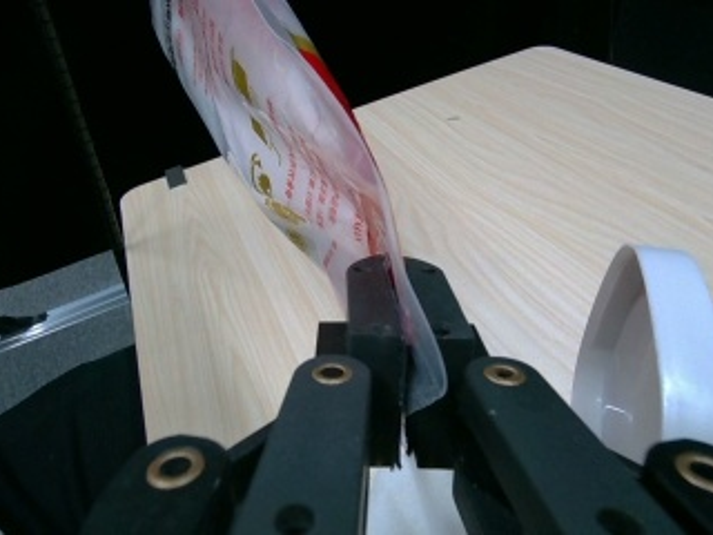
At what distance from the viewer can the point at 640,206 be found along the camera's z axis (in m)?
0.390

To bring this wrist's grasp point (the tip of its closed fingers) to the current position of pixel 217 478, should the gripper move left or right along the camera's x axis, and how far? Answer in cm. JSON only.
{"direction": "left", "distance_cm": 2.3}

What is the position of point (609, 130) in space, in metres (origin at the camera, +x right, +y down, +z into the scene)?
(0.249, -0.135, 0.479)

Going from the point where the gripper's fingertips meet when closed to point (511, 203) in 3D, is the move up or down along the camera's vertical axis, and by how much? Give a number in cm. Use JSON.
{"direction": "up", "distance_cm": 6.1}

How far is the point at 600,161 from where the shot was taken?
444 mm

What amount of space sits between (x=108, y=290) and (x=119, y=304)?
70 mm

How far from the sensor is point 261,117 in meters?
0.152

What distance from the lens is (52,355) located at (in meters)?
1.228

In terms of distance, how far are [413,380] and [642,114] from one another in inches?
20.67

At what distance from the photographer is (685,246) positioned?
1.151 feet

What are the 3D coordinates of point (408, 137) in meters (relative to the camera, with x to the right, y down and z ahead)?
(0.058, -0.144, 0.535)

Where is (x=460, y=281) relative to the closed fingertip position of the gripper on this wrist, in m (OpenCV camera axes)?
(0.070, 0.004, 0.249)

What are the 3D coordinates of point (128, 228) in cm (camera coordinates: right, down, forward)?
(-23.4, -4.0, 49.2)

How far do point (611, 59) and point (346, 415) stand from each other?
5.288 feet

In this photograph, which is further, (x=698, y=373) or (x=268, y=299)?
(x=268, y=299)

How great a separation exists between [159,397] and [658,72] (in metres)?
1.534

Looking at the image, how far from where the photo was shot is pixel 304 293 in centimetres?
37.8

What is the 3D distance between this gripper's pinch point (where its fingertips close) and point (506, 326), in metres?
0.233

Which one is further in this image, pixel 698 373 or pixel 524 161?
pixel 524 161

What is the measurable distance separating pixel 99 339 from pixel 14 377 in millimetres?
214

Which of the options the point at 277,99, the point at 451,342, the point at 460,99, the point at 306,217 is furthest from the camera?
the point at 460,99

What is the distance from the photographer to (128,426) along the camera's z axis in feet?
1.289

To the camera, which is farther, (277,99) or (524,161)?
(524,161)

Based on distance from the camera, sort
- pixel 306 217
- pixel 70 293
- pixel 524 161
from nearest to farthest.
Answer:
pixel 306 217, pixel 524 161, pixel 70 293

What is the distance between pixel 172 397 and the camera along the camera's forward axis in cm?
32.3

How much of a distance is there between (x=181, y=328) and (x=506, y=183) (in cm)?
30.6

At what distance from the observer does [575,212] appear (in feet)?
1.300
